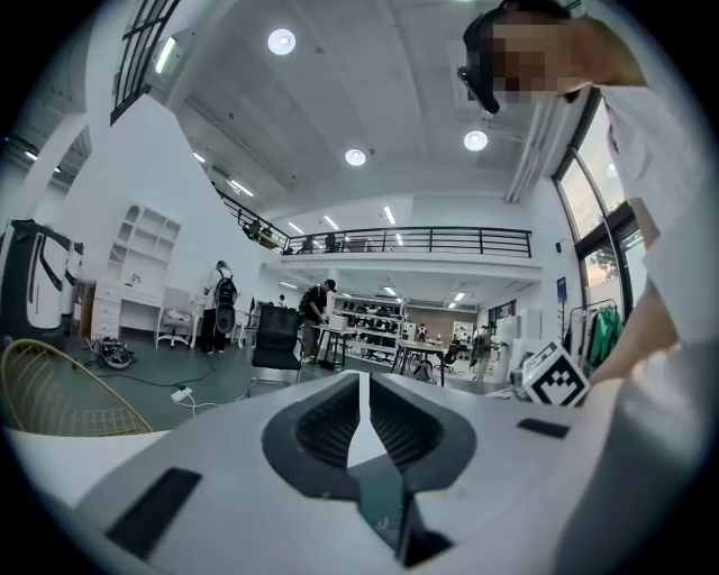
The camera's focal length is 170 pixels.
### Estimate the distance from the camera to pixel 448,321. Round it. Tell me briefly.
That's 21 feet.

### Estimate the distance from the camera to pixel 248,349. Round it. Tell me briefly.
That's 9 feet.

### Estimate the distance from the camera to pixel 363,246. Round it. Tell me briefly.
That's 16 feet.

